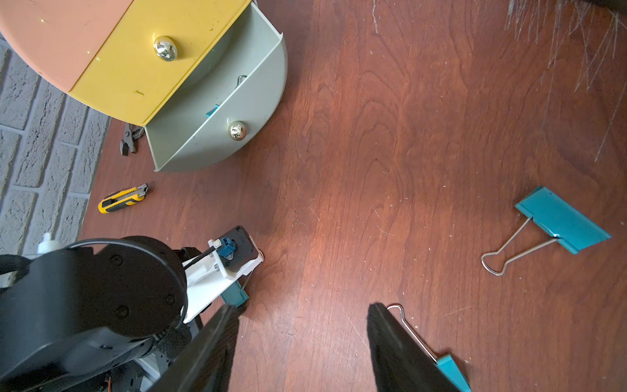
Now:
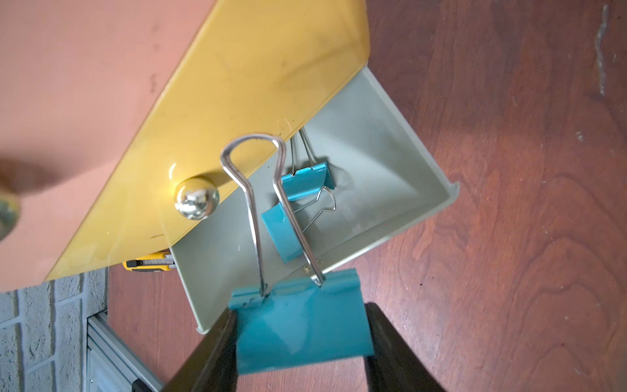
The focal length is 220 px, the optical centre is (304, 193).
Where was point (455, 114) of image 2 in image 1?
[320, 53]
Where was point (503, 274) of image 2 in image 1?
[346, 130]
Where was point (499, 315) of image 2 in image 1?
[347, 154]
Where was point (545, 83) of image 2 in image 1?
[356, 32]
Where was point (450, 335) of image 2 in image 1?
[323, 177]
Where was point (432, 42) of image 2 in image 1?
[309, 23]
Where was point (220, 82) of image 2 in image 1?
out of view
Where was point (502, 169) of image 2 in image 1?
[342, 74]
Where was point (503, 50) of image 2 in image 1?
[338, 21]
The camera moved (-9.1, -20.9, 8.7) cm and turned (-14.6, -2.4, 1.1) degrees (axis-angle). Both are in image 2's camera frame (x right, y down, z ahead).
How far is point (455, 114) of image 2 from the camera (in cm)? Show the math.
In image 1: (320, 53)
Lens distortion: small, but non-square pixels can throw off triangulation
Depth by eye ≈ 17.9 cm
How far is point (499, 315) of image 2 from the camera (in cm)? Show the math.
In image 1: (347, 154)
Lens distortion: small, but non-square pixels can throw off triangulation
Depth by eye ≈ 17.5 cm
